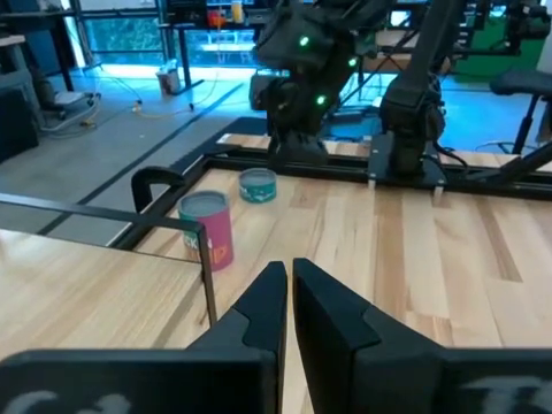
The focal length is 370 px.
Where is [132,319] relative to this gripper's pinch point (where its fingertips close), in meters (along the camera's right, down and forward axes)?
(-0.086, 0.045, 0.100)

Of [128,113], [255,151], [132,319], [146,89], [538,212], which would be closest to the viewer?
[132,319]

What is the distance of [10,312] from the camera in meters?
0.212

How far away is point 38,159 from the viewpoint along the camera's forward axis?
9.247 ft

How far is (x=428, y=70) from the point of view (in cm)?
57.3

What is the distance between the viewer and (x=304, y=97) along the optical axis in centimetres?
47.2

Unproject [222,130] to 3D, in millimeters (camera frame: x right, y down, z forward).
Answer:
(-483, -682, 3317)

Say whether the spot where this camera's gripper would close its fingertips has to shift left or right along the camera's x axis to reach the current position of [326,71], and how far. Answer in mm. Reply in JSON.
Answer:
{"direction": "right", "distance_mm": 57}

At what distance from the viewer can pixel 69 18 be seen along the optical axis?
431.1cm

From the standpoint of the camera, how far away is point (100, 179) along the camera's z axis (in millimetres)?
2500

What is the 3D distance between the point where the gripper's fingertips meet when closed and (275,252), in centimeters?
39.6

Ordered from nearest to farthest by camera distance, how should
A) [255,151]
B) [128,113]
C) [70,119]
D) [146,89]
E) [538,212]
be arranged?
1. [538,212]
2. [255,151]
3. [70,119]
4. [128,113]
5. [146,89]

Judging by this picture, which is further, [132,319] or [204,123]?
[204,123]

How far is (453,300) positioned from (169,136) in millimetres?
3069

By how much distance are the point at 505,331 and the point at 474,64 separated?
404.2 centimetres

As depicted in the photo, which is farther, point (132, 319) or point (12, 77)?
point (12, 77)

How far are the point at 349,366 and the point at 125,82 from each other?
5.516 m

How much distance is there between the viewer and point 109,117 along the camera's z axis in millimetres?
3648

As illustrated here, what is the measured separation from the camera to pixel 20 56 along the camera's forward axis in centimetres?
316.4

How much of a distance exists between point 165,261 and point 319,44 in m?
0.305

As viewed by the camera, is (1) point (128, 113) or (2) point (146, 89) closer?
(1) point (128, 113)

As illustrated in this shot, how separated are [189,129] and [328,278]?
343.9 cm

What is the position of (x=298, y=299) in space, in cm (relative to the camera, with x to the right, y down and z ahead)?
(0.5, 2.3, 9.3)

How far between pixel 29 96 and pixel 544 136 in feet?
12.599

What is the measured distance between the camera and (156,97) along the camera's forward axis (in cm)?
430.0

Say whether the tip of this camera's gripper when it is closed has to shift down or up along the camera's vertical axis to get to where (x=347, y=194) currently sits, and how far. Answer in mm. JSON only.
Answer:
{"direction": "up", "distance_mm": 40}

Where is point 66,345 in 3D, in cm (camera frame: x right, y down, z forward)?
(-11.4, 7.5, 19.2)
